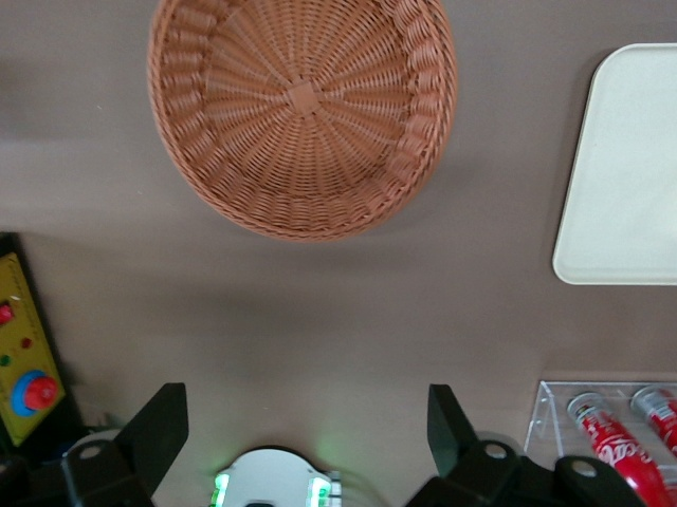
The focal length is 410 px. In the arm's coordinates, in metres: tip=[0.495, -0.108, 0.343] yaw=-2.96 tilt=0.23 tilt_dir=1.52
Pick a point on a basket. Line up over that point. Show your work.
Basket: pixel (304, 111)
Going straight down, the gripper lands at: (343, 197)
Error right in the image ≈ -0.042 m
Error up in the image ≈ 0.091 m
Image right, in the arm's axes = (cos(yaw), sin(yaw)) = (cos(-2.96), sin(-2.96)) = (-0.984, -0.181)
Image up, in the arm's axes = (-sin(yaw), cos(yaw)) = (0.181, -0.984)
Move = error right · image right + error up · image up = -0.042 · (-0.984, -0.181) + 0.091 · (0.181, -0.984) = (0.058, -0.082) m
Target = tip + move = (0.495, -0.108) + (0.058, -0.082) = (0.553, -0.190) m
Length of the move = √(0.058² + (-0.082)²) = 0.100 m
Lined up already (within 0.02 m)? 0.100 ≥ 0.02, so no
